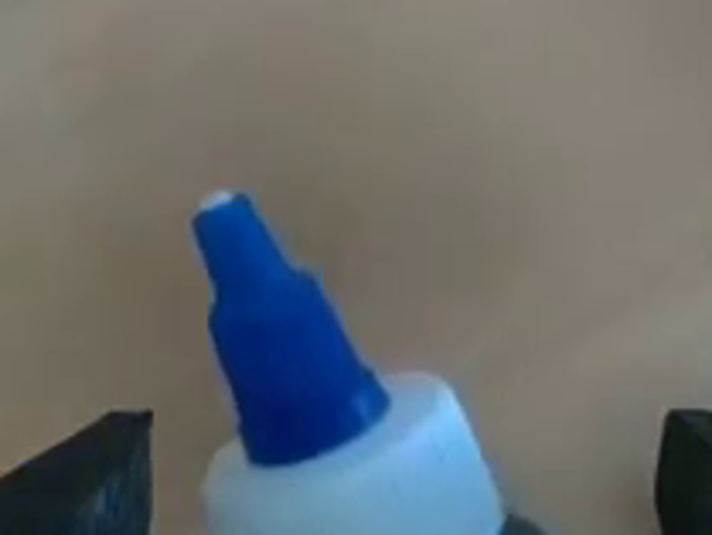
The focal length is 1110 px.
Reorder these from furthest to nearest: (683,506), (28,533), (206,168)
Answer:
(206,168), (683,506), (28,533)

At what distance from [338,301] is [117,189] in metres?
0.028

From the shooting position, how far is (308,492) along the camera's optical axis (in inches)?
3.97

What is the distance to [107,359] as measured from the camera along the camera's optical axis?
0.401 ft

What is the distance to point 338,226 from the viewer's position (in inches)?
4.96

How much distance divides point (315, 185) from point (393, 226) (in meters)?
0.010

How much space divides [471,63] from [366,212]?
2.1 centimetres

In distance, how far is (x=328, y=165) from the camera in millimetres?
125

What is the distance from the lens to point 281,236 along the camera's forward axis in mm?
125

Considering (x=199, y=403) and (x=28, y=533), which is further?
(x=199, y=403)

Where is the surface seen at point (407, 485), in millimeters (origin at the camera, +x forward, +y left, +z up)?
(103, -5, -20)

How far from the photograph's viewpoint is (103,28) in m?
0.118

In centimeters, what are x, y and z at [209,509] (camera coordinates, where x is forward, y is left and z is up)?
(10.8, 1.5, -2.4)

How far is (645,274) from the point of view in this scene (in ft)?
0.441

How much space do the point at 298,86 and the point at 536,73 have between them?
0.091ft

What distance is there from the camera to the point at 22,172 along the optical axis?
0.387 ft

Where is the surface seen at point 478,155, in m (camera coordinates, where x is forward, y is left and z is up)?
(0.128, -0.014, 0.013)

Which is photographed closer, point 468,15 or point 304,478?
point 304,478

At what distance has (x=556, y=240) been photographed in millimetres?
131

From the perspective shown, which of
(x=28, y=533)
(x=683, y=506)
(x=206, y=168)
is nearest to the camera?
(x=28, y=533)

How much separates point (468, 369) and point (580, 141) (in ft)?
0.097

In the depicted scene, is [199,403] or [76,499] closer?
[76,499]

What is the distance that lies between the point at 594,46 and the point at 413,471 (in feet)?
0.185
